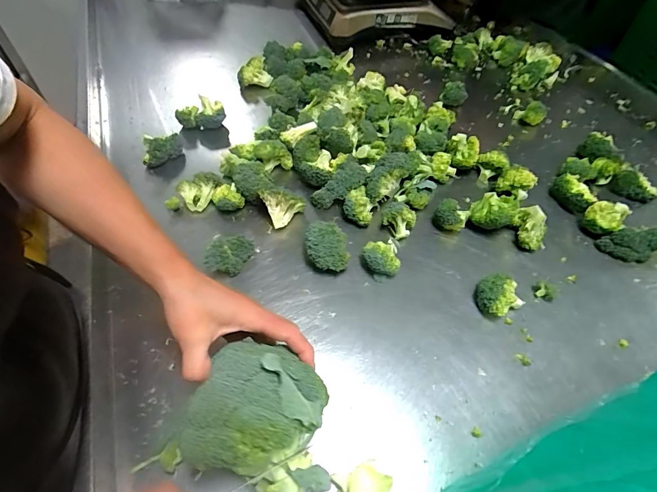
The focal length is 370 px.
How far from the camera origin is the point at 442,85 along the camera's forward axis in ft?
2.699

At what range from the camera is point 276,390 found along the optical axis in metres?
0.286

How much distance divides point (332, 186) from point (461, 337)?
276mm

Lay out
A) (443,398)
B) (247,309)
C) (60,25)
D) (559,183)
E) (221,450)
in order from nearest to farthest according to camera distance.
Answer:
(221,450)
(247,309)
(443,398)
(559,183)
(60,25)

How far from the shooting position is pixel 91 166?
322 millimetres

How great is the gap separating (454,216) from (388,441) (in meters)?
0.309

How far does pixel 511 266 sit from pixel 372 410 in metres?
0.286

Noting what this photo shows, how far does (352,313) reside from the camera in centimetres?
46.2

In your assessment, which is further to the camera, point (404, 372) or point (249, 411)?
point (404, 372)

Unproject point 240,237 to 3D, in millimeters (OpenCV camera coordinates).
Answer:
(-117, -11, 486)

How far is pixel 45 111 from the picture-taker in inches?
12.19

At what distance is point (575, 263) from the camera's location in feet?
1.730

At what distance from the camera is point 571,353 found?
1.471 feet

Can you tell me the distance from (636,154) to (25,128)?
0.908 meters

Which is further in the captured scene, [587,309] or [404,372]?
[587,309]

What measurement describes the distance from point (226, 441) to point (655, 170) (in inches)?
32.09

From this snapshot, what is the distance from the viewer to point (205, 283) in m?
0.332

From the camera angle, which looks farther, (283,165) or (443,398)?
(283,165)

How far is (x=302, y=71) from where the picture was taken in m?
0.727

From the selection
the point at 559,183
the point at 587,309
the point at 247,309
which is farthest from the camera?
the point at 559,183

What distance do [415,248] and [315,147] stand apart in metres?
0.222

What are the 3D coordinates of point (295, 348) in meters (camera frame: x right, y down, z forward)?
(-0.030, 0.093, 0.334)

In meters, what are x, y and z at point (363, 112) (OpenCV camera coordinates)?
(0.061, -0.232, 0.640)
